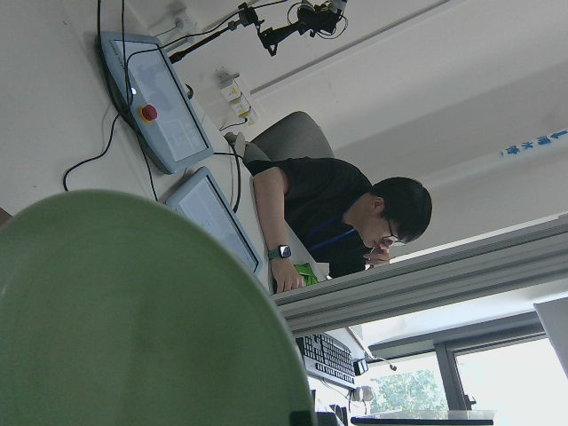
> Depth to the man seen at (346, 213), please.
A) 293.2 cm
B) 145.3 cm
B)
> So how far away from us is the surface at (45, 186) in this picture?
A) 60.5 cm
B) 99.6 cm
A)
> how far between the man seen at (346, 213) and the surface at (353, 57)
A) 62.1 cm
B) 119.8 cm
B)
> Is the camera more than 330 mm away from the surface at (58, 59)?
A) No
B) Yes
B)
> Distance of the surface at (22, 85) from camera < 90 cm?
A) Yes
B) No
A)
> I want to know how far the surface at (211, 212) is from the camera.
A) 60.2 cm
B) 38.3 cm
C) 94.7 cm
C)
